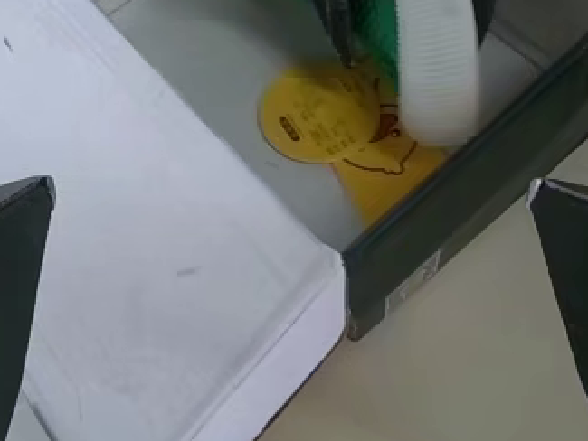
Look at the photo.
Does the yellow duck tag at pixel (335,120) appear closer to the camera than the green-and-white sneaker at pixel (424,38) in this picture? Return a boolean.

false

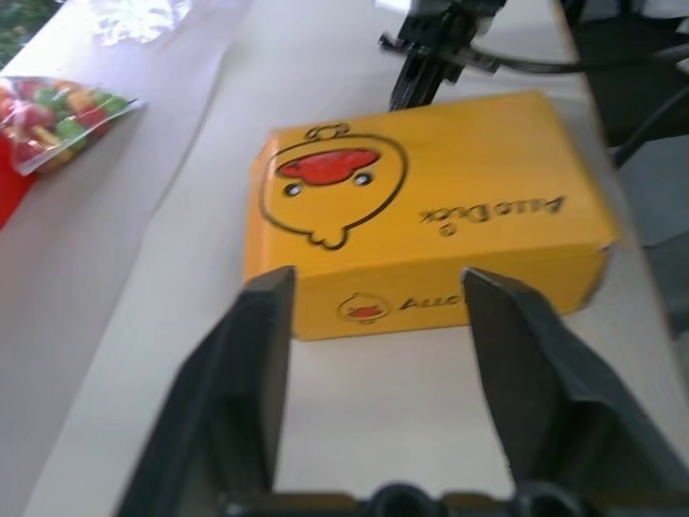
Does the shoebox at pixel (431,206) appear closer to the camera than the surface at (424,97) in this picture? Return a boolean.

true

